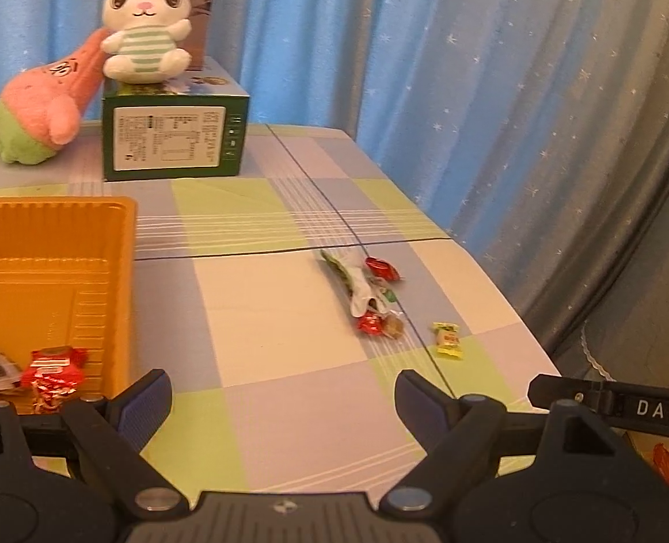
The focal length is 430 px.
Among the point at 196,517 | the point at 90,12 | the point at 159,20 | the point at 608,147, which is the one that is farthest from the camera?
the point at 608,147

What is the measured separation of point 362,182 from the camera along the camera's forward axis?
2.370 ft

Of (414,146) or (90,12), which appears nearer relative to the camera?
(90,12)

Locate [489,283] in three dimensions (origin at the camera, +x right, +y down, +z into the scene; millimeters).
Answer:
(222, 17, 588)

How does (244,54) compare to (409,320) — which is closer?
(409,320)

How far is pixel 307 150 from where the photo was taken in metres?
0.766

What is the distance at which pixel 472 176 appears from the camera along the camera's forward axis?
111.8 cm

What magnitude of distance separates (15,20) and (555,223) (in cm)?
146.9

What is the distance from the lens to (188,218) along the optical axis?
0.519 meters

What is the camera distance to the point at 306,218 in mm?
588

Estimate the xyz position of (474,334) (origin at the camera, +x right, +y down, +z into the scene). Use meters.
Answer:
(0.170, 0.075, 0.496)

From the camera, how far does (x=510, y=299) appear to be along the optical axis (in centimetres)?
132.5

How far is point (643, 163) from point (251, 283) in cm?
126.8

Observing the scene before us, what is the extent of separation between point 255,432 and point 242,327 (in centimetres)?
11.6

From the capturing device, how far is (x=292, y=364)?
39.5 centimetres

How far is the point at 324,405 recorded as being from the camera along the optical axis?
0.369 meters

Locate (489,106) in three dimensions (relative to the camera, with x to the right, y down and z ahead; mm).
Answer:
(387, -400, 957)

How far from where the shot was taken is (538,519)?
0.173 ft

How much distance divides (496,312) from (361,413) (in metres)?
0.265

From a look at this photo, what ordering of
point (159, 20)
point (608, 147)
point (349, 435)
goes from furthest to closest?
point (608, 147)
point (159, 20)
point (349, 435)

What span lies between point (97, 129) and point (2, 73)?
1.234 feet

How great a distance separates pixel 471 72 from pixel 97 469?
0.996 m
